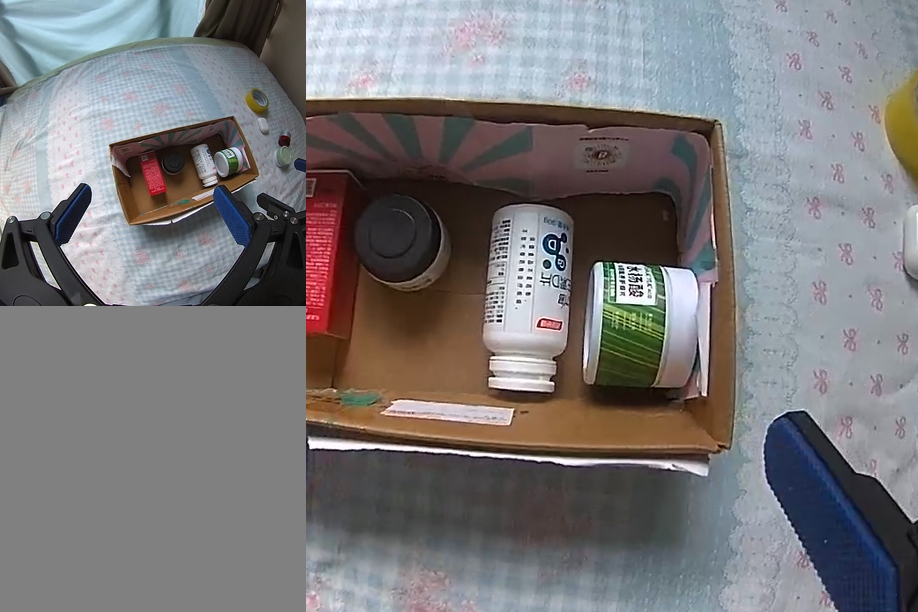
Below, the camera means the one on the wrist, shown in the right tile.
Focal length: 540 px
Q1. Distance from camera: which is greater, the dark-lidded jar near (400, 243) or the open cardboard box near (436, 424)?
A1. The dark-lidded jar

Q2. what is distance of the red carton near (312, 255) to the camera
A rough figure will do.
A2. 314 millimeters

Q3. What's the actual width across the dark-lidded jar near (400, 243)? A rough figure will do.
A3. 62 millimeters

